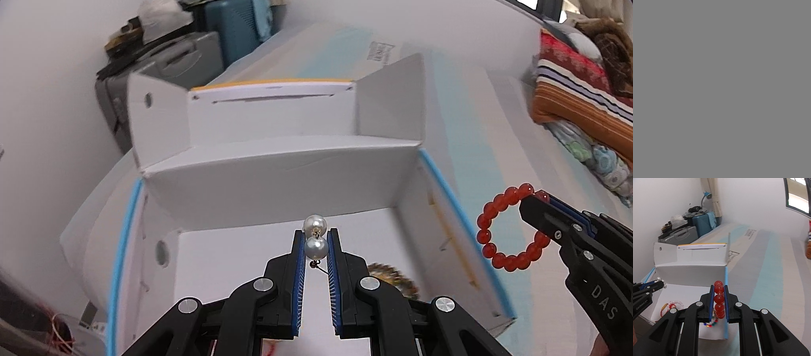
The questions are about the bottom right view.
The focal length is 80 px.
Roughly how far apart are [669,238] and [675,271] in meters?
0.542

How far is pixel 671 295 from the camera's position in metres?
0.326

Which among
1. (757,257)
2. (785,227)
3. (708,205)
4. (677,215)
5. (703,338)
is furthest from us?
(708,205)

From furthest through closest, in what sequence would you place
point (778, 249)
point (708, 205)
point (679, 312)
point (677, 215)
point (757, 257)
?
point (708, 205) → point (677, 215) → point (778, 249) → point (757, 257) → point (679, 312)

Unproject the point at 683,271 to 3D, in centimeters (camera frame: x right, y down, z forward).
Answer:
(-15.4, 1.8, 31.6)

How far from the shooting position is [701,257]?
0.517 meters

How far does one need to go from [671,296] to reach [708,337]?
24.3 centimetres

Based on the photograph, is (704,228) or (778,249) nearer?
(778,249)

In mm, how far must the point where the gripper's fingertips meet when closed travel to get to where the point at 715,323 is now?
190

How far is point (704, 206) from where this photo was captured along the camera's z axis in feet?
3.575

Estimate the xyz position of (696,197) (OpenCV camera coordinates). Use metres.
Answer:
(-0.384, -1.068, 0.924)

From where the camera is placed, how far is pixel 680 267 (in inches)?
11.89

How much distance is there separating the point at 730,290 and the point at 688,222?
0.958 meters

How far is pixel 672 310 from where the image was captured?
59 millimetres

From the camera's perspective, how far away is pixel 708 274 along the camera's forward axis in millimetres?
319

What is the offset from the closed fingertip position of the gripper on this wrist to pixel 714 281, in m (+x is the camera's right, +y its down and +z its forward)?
(-0.029, 0.021, 0.210)

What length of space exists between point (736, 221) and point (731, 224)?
4.52 inches

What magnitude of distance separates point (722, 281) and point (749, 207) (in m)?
1.103

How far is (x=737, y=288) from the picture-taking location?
35.3cm

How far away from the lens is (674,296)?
32.0cm

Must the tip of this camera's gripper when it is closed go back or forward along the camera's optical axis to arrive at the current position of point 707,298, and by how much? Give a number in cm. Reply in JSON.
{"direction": "back", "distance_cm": 4.3}

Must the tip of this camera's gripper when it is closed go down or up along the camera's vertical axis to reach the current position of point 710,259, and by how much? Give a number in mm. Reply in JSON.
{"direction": "up", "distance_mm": 80}

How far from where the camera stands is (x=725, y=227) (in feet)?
3.369

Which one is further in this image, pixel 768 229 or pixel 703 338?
pixel 768 229

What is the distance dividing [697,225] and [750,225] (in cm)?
71.8

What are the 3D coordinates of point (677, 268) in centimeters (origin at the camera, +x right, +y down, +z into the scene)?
(-17.7, 0.6, 30.7)

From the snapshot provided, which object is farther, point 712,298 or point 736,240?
point 736,240
